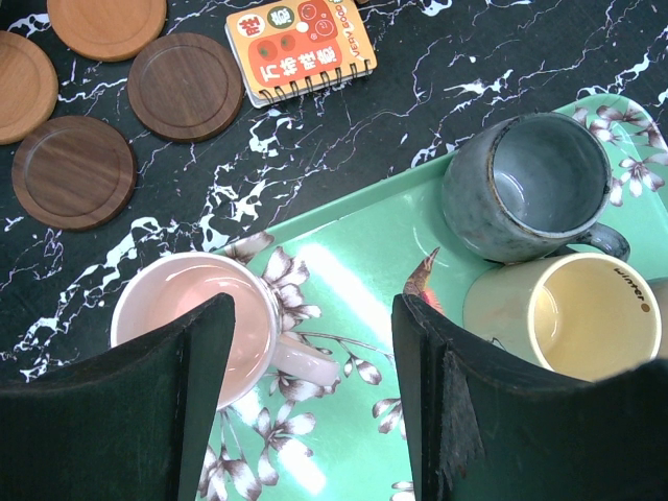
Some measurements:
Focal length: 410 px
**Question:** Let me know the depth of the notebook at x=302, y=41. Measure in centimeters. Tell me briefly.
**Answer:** The depth is 32.7 centimetres.

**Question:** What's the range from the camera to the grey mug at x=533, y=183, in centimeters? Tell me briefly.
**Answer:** 31.3 centimetres from the camera.

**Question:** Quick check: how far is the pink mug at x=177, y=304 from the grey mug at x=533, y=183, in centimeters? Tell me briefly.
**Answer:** Close to 27.4 centimetres.

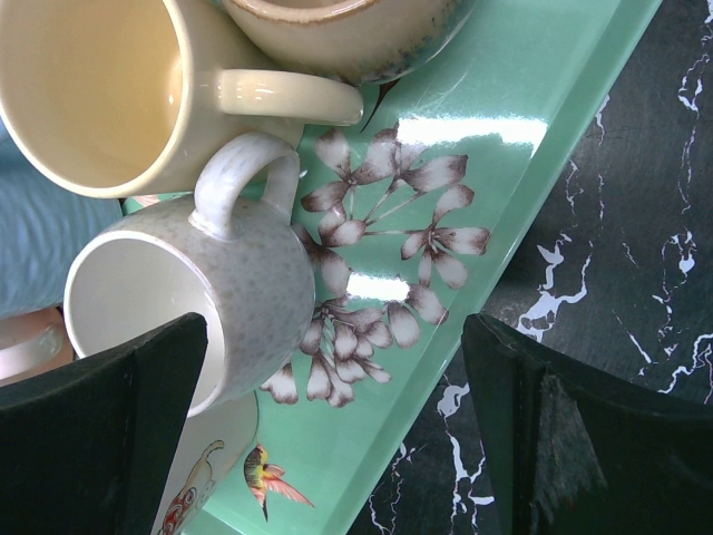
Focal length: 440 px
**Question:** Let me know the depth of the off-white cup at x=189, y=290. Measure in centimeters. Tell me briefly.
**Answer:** The depth is 23.4 centimetres.

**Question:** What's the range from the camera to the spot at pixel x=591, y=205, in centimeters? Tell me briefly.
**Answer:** 20.1 centimetres from the camera.

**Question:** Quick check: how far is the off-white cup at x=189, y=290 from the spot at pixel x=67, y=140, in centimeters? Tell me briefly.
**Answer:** Close to 9.2 centimetres.

